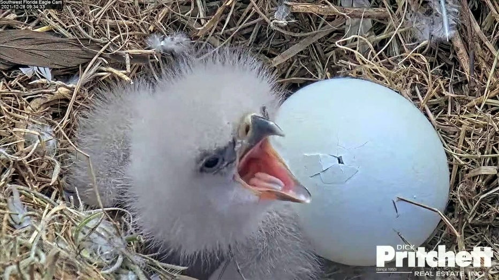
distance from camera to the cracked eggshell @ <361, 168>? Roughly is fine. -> 27 centimetres
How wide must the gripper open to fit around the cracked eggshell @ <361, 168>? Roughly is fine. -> 5 centimetres
